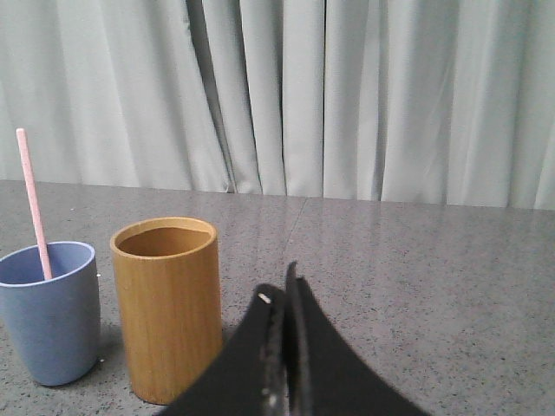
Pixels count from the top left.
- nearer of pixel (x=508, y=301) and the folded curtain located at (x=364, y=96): pixel (x=508, y=301)
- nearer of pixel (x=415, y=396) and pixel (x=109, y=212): pixel (x=415, y=396)
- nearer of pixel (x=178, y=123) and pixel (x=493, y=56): pixel (x=493, y=56)
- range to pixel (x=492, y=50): 67.0 centimeters
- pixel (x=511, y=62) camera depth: 67.7 centimeters
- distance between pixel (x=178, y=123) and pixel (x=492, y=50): 56.4 centimeters
